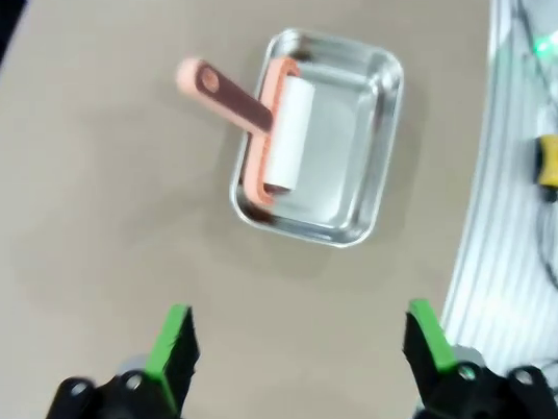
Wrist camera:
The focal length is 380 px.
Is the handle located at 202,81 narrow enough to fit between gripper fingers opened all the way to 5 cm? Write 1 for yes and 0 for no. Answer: 1
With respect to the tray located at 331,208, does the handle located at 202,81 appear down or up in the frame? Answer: Up.
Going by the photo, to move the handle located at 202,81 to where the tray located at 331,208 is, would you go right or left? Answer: Right.
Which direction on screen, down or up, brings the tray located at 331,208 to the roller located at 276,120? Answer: Up.
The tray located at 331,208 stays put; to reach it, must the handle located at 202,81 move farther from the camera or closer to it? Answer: Farther.
